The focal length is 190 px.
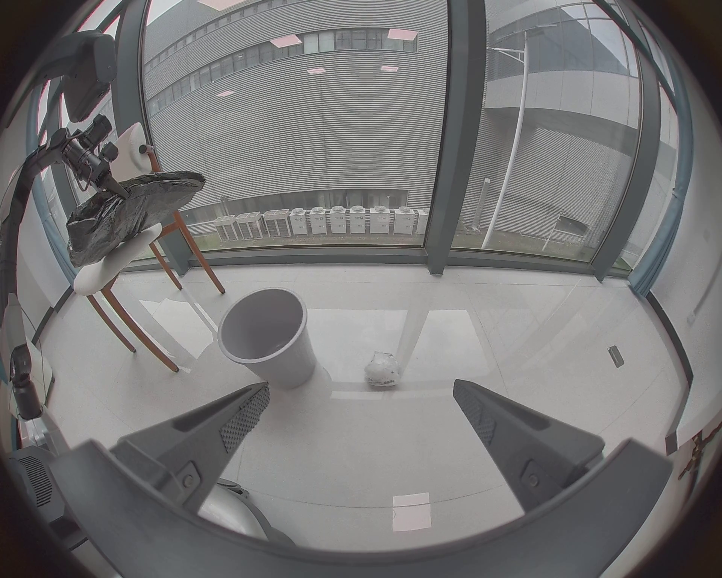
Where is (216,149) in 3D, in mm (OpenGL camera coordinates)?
(-629, 610, -622)

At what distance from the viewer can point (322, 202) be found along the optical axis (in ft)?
2.678

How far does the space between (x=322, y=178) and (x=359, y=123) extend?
263 mm

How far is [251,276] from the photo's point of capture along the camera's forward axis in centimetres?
88.1

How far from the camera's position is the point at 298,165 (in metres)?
0.706

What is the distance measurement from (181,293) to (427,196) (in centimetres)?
130.0

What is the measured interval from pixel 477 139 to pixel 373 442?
3.544 ft

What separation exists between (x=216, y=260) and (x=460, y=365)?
124.0 cm

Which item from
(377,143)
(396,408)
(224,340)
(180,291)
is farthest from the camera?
(180,291)

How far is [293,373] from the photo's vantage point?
45.0 centimetres

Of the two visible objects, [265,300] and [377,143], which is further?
[377,143]

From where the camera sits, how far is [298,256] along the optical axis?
918mm

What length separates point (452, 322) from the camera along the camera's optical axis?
676 millimetres

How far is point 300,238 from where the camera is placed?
3.076ft

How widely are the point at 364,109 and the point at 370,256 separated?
611 millimetres

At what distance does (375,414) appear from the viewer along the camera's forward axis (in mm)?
467

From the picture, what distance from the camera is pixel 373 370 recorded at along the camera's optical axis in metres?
0.509

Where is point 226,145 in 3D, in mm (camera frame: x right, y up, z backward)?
(-575, 614, -617)

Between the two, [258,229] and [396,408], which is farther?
[258,229]

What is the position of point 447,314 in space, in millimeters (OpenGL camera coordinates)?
(328, -94, -702)

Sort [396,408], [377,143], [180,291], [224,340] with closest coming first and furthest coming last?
[224,340], [396,408], [377,143], [180,291]

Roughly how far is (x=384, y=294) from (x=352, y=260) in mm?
242

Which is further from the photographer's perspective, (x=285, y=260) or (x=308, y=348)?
(x=285, y=260)
